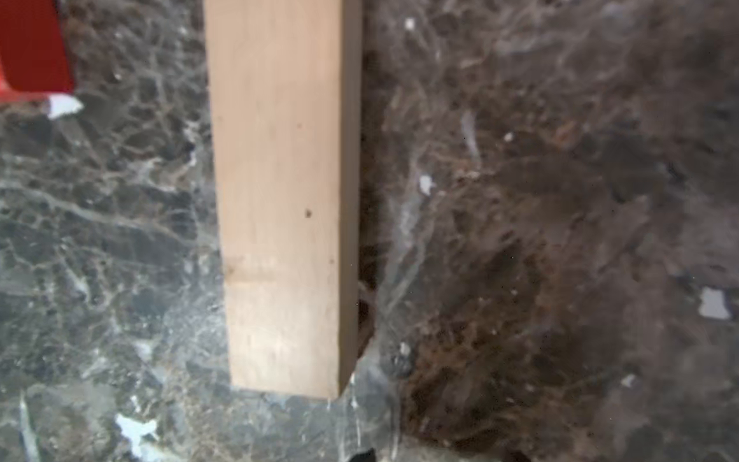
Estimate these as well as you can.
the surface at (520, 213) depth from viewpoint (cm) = 8.8
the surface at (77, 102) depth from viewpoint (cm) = 10.6
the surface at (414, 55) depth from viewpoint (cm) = 8.6
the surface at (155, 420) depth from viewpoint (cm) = 12.5
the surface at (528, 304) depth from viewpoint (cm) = 9.3
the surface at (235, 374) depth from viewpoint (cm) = 9.6
